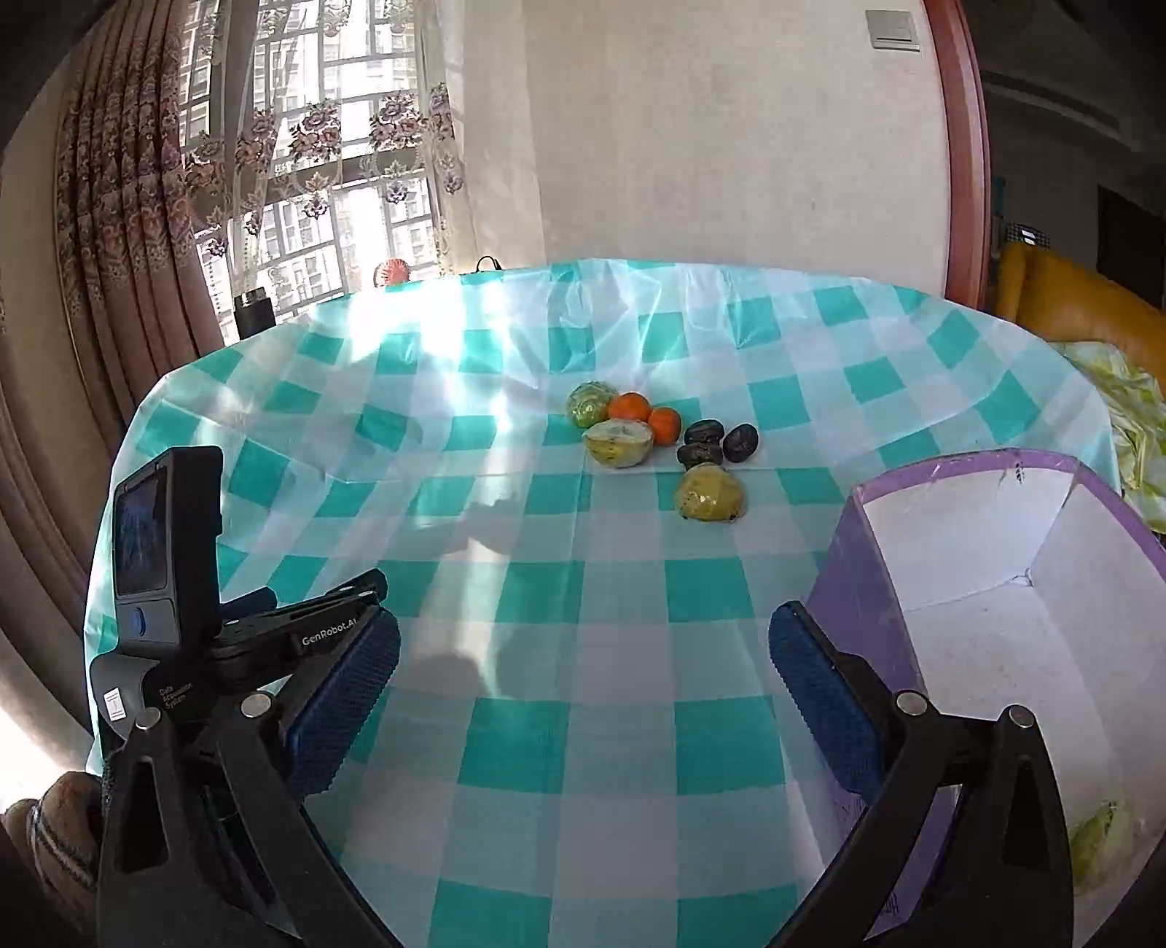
(1) I'm wondering whether the cut yellow-green fruit at (617, 443) is less wide than 10 cm. True or false?
Solution: true
(2) At what distance from the camera does the plastic-wrapped green melon at (589, 402) appear?
Solution: Close to 46.9 cm.
(3) Measure the cut yellow-green fruit at (617, 443) to the plastic-wrapped green melon at (589, 402), straight line.
Solution: Close to 9.7 cm.
(4) Let me know the depth of the cut yellow-green fruit at (617, 443).
Solution: The camera is 38.9 cm from the cut yellow-green fruit at (617, 443).
